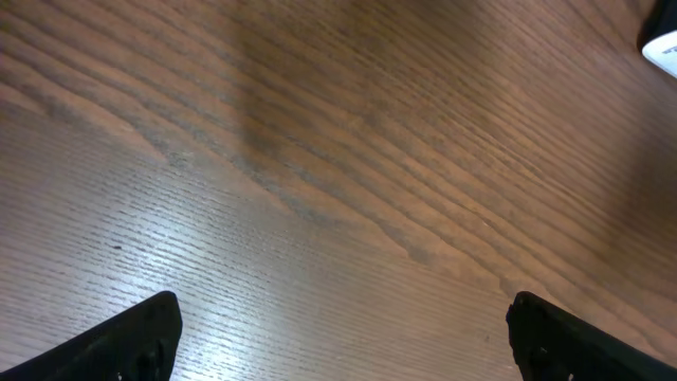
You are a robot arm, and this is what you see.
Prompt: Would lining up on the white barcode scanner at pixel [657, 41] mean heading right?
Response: Yes.

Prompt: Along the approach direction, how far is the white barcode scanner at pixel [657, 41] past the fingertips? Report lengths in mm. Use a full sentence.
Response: The gripper's remaining advance to be level with the white barcode scanner at pixel [657, 41] is 182 mm.

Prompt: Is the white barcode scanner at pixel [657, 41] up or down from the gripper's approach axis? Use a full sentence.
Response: For pointing at the white barcode scanner at pixel [657, 41], the required vertical shift in gripper coordinates is up.

